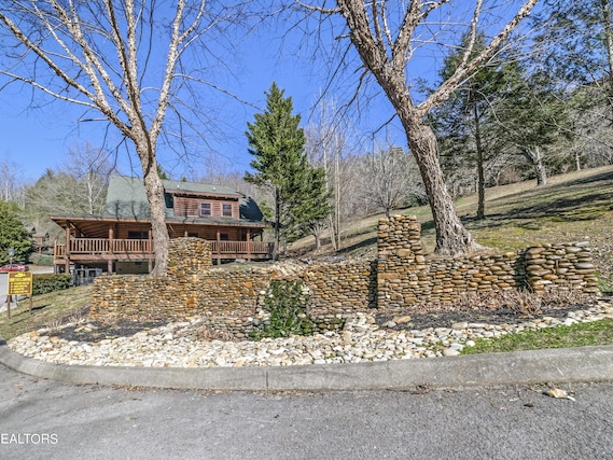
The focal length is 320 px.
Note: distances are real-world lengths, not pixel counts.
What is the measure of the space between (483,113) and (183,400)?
1718cm

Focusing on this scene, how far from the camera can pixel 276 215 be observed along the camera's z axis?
22075mm

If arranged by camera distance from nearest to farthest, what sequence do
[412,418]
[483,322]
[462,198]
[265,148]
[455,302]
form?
[412,418] < [483,322] < [455,302] < [265,148] < [462,198]

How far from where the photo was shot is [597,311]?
4343mm

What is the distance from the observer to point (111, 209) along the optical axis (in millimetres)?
20212

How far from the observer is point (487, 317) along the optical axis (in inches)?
186

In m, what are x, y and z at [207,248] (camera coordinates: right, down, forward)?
(-2.45, 0.46, 8.03)

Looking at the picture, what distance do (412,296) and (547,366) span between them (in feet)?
10.1

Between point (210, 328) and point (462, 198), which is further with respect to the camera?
point (462, 198)

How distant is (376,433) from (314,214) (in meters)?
19.4

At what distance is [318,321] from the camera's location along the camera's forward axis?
19.3ft

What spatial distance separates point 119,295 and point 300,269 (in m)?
4.26

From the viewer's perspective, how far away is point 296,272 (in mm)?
7257

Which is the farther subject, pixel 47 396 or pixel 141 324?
pixel 141 324

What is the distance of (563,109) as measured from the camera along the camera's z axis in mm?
11949

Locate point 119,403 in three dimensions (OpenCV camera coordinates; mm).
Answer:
(-1974, 1828, 3413)

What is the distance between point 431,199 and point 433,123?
36.4 ft

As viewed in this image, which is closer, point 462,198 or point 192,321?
point 192,321

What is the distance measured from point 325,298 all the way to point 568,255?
4327 millimetres

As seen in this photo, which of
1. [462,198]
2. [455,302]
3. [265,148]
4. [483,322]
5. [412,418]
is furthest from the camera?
[462,198]

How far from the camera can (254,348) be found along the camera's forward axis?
4.47 meters

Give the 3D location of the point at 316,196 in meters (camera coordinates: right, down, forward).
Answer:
(0.65, -2.25, 21.96)

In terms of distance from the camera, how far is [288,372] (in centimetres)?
349
